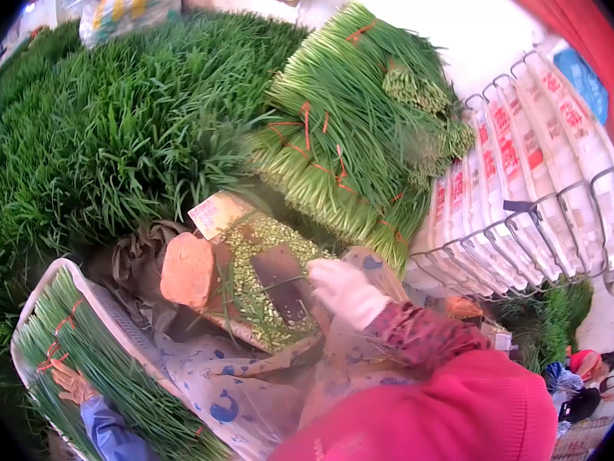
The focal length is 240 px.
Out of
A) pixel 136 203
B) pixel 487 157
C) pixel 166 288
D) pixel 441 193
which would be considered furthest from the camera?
pixel 441 193

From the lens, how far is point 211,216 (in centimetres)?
59.2

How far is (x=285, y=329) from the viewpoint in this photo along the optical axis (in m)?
0.539

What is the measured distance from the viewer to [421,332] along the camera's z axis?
329 millimetres

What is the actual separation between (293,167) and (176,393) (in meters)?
0.642

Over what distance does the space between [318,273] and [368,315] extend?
0.116 meters

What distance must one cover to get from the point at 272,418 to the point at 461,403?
12.59 inches

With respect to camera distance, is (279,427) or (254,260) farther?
(254,260)

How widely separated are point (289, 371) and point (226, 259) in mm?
319

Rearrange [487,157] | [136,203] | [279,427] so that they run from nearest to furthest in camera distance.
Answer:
[279,427] → [136,203] → [487,157]

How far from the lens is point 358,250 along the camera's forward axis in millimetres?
551

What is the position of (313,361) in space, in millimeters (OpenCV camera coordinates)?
(14, 316, 507)

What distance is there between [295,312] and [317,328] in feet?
0.232

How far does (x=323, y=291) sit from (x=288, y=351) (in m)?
0.202

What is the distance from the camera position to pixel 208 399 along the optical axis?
0.284 metres

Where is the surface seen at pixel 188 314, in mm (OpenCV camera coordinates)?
(-372, 265, 638)

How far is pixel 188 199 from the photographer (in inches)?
24.63

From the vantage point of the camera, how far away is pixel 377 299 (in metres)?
0.380

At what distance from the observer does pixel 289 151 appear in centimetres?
64.7

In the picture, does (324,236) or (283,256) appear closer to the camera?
(283,256)

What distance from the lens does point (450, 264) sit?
2.305ft

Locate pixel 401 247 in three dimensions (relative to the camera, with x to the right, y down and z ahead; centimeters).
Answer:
(33.4, 6.2, 78.8)

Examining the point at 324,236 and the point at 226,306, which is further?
the point at 324,236
